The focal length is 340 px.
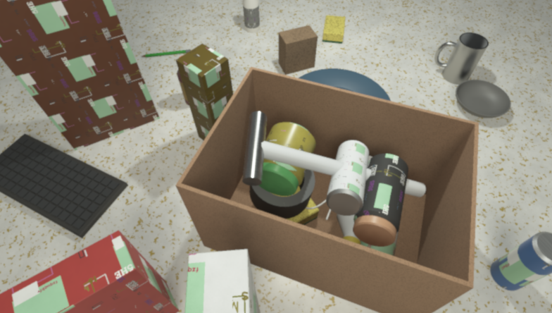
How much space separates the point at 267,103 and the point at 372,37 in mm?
528

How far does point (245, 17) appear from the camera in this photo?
3.269 feet

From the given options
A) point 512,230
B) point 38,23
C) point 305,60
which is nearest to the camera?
point 38,23

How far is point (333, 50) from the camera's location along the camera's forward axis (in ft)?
3.205

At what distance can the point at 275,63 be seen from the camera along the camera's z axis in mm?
944

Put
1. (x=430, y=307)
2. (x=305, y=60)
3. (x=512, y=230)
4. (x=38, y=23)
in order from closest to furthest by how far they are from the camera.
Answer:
(x=430, y=307), (x=38, y=23), (x=512, y=230), (x=305, y=60)

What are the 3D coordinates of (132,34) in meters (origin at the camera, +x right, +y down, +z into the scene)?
(-0.432, -0.366, 1.027)

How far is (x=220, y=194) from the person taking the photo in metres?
0.628

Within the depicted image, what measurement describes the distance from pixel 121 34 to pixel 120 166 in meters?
0.279

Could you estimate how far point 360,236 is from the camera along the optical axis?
1.679 ft

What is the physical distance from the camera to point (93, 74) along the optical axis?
2.179 ft

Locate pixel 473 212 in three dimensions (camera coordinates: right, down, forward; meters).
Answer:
(0.251, 0.071, 0.437)

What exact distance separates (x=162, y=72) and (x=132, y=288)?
2.129 ft

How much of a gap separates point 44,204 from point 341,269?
0.584 metres

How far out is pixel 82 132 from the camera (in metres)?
0.749

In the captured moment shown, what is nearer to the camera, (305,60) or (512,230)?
(512,230)

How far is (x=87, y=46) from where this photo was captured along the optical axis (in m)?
0.619

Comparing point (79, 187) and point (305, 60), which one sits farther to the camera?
point (305, 60)

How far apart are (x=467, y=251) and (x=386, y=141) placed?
0.251m

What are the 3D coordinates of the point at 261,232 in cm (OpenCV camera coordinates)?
(-2.0, 10.8, 48.5)

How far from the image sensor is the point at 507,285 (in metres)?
0.577

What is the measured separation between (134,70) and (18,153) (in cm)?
32.7

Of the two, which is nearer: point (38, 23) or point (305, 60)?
point (38, 23)
